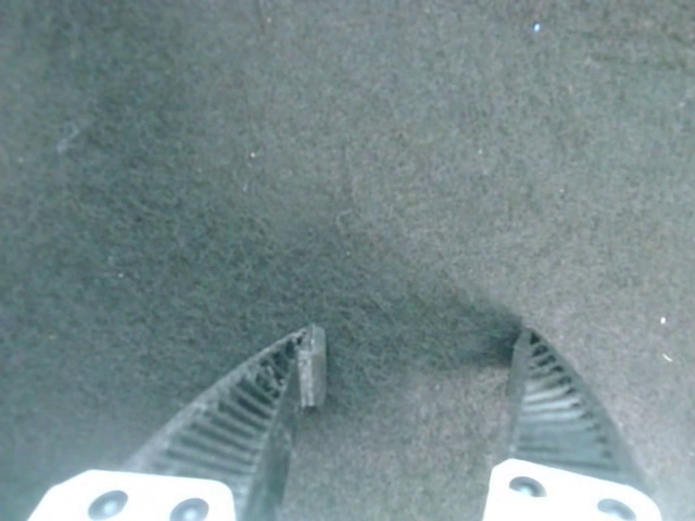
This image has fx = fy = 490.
Prompt: Tell me the distance between the camera and point (x=177, y=190).
[1] 74 mm [2] 143 mm [3] 39 mm
Response: [2] 143 mm

Prompt: Is it more than 96 mm from the camera to point (x=101, y=127)?
[1] No [2] Yes
Response: [2] Yes

Prompt: Find the distance between point (x=401, y=55) and the camera.
[1] 237 mm [2] 139 mm [3] 690 mm [4] 405 mm
Response: [2] 139 mm

Prompt: How far off is point (x=436, y=54) from whoever took this picture?
[1] 139 mm [2] 515 mm [3] 267 mm [4] 994 mm
Response: [1] 139 mm

